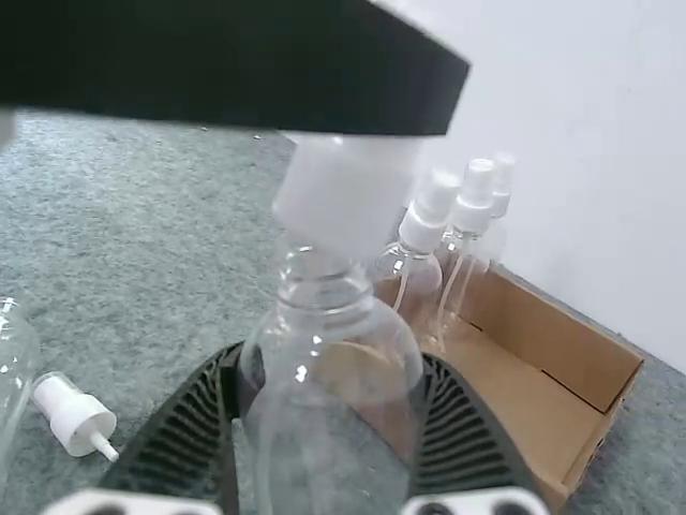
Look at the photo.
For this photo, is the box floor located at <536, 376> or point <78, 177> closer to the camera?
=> The nearer one is the box floor located at <536, 376>.
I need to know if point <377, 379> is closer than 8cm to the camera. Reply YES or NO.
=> NO
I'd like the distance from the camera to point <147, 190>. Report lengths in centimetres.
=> 45.1cm or so.
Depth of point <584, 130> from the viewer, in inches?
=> Somewhere near 16.5in.
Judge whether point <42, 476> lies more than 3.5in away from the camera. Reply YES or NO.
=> YES
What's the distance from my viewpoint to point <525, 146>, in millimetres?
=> Somewhere near 457mm.
